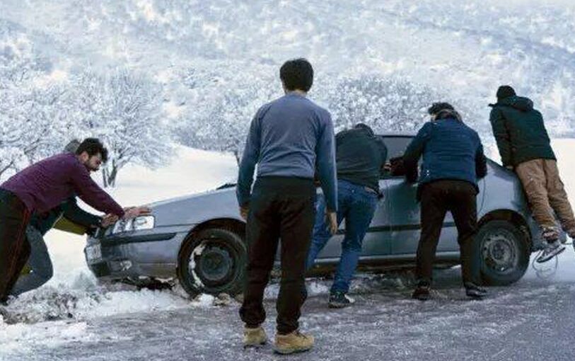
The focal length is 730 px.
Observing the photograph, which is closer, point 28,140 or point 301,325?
point 301,325

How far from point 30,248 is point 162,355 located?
204 cm

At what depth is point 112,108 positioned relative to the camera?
53.8m

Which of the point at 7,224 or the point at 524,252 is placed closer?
the point at 7,224

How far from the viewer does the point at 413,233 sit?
715 cm

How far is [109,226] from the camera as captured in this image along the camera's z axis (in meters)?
6.58

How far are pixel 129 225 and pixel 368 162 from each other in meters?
2.21

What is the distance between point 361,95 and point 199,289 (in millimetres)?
57262

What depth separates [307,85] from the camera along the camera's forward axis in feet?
15.5

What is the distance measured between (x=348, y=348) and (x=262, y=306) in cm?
60

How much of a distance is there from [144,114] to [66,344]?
51586 mm

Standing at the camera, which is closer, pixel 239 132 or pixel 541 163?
pixel 541 163

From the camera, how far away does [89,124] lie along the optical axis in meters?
53.2

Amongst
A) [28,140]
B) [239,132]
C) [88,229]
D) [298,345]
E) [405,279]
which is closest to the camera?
[298,345]

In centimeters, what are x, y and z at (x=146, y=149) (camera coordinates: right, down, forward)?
(-1059, -231, 5414)

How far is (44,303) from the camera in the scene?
6009 mm

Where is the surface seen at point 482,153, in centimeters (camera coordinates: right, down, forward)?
(185, -26, 707)

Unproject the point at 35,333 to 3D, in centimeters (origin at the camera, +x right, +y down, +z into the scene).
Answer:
(-172, 104, 486)

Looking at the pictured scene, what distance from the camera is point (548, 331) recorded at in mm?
5039

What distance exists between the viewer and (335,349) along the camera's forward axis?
4.56 m

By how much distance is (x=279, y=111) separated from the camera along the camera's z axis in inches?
183

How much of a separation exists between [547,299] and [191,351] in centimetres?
338

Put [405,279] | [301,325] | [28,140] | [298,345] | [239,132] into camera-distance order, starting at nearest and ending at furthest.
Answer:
[298,345] < [301,325] < [405,279] < [28,140] < [239,132]
